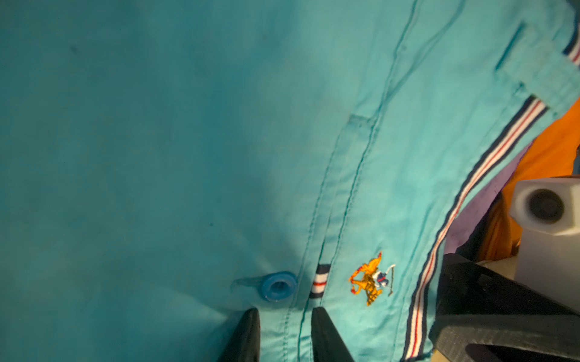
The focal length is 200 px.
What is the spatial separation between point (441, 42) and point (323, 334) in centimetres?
10.0

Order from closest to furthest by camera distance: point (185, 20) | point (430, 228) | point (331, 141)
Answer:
point (185, 20)
point (331, 141)
point (430, 228)

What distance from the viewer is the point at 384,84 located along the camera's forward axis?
0.216ft

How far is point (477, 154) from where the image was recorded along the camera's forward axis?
90 mm

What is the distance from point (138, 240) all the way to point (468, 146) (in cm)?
12.9

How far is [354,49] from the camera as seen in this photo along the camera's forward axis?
5.9 centimetres

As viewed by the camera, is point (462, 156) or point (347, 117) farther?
point (462, 156)

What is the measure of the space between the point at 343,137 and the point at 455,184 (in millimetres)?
67

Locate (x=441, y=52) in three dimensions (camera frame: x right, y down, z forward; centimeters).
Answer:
(5.0, -4.0, 6.6)

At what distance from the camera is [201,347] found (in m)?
0.083

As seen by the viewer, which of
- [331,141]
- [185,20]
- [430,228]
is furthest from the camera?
[430,228]

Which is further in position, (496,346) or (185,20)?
(496,346)

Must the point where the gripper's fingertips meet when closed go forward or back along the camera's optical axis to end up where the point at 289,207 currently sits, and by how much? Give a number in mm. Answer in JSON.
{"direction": "back", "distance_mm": 20}

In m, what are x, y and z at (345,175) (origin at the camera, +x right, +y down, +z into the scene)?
(0.021, -0.003, 0.076)

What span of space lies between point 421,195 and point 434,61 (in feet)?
0.171

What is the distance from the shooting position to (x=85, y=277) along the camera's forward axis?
0.199 feet

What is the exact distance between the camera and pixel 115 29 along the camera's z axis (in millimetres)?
45

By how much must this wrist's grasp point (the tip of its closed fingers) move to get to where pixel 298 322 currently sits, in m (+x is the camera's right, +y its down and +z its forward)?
(0.005, 0.014, 0.004)

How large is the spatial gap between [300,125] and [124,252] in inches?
2.59

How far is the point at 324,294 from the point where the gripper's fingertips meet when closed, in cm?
1.8

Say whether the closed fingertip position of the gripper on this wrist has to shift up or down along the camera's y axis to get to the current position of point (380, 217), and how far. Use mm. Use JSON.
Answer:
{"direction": "up", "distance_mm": 36}

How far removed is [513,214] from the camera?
135 mm

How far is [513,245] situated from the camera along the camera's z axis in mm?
284

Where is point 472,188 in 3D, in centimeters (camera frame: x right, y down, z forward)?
(9.0, 0.2, 9.9)

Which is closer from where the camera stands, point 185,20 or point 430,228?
point 185,20

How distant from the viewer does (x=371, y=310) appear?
0.113 metres
